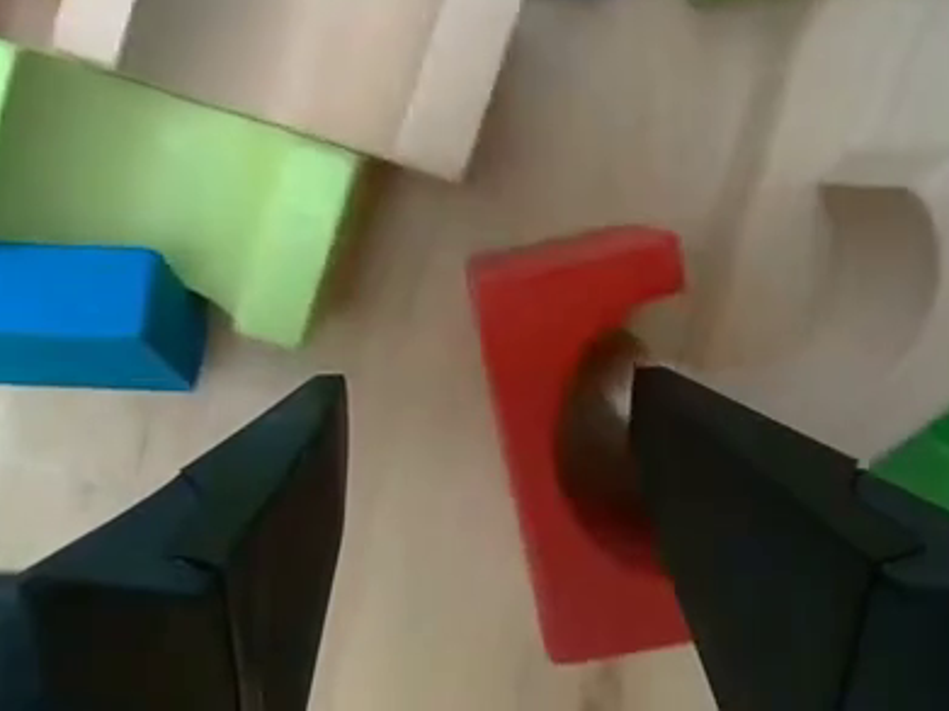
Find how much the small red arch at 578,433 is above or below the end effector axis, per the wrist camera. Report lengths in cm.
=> Down 0.6 cm.
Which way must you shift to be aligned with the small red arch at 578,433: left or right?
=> Right.
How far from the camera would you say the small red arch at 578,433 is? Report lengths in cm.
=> Roughly 11.7 cm.
